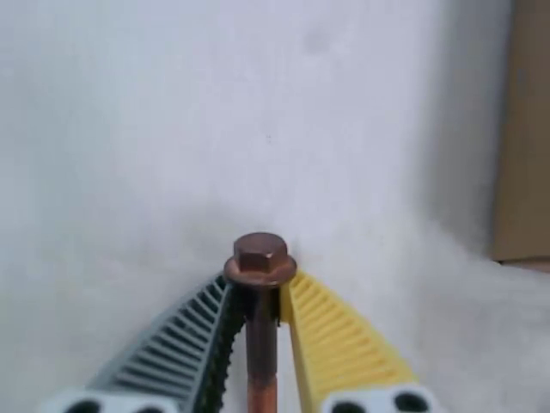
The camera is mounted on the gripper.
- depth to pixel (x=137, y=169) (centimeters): 16.5
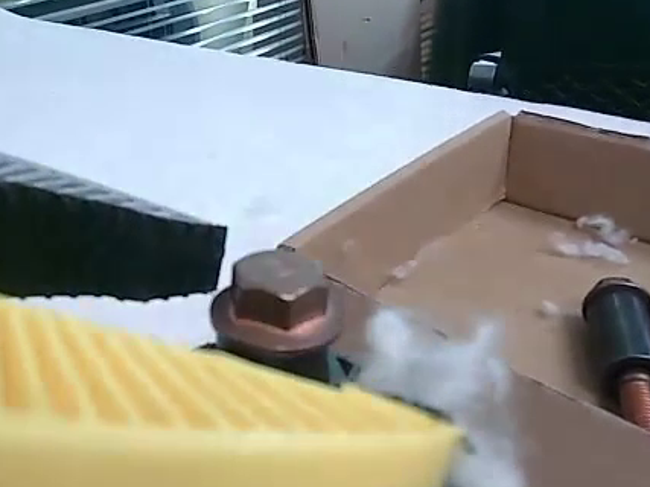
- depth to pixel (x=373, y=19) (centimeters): 124.8
